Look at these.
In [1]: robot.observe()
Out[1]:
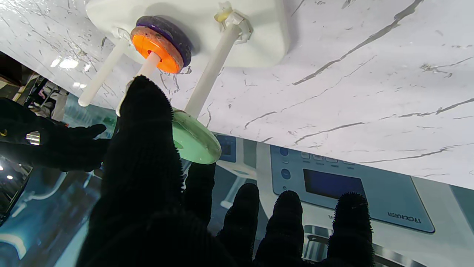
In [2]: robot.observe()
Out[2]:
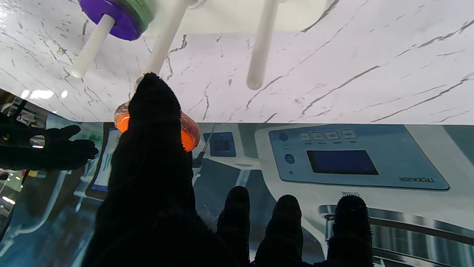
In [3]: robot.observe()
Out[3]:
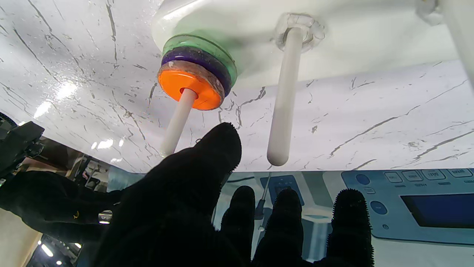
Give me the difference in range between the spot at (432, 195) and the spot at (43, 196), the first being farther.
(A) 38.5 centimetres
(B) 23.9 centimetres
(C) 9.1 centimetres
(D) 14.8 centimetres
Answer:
D
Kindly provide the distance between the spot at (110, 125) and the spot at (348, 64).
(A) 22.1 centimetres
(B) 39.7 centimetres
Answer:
B
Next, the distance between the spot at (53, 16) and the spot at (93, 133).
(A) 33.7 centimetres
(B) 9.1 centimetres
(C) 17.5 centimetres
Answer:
A
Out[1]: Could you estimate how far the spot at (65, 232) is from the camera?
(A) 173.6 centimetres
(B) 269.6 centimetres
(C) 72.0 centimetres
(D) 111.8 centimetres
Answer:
C
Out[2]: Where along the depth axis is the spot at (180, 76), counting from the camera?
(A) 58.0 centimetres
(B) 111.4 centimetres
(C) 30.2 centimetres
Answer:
C
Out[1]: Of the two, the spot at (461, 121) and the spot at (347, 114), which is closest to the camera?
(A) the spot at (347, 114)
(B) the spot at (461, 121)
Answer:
B
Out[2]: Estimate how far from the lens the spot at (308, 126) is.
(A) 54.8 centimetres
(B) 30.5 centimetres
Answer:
A
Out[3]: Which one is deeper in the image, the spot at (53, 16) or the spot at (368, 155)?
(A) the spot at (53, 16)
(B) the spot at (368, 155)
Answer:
B
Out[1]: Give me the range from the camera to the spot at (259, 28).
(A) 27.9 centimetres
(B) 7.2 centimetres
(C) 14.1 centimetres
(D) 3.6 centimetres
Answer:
C
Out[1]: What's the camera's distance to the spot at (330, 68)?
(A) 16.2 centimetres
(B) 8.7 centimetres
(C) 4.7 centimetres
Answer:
A
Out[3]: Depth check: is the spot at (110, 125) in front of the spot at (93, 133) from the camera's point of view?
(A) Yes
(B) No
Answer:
A
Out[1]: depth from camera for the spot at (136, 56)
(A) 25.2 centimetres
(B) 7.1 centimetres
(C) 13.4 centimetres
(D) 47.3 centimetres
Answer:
A
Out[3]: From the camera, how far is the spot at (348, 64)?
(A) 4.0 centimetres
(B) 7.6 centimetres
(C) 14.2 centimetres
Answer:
C
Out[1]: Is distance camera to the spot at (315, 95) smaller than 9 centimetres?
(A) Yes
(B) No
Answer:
B
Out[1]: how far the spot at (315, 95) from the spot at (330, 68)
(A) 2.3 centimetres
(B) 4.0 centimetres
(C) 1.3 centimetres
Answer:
B
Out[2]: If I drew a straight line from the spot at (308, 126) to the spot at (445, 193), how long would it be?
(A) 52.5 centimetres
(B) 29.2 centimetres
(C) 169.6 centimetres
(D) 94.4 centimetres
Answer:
B
